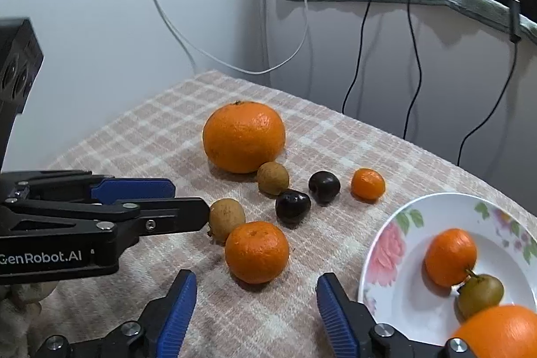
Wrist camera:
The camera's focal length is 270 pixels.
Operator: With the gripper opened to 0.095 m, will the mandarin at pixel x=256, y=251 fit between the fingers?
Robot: yes
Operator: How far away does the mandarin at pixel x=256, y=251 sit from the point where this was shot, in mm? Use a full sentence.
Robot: The camera sees the mandarin at pixel x=256, y=251 at a depth of 152 mm.
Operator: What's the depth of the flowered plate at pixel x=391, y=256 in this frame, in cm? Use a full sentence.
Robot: The range from the camera to the flowered plate at pixel x=391, y=256 is 14.4 cm.
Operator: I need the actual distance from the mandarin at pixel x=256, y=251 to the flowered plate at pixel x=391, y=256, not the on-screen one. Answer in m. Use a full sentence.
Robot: The 3D distance between the mandarin at pixel x=256, y=251 and the flowered plate at pixel x=391, y=256 comes to 0.081 m.
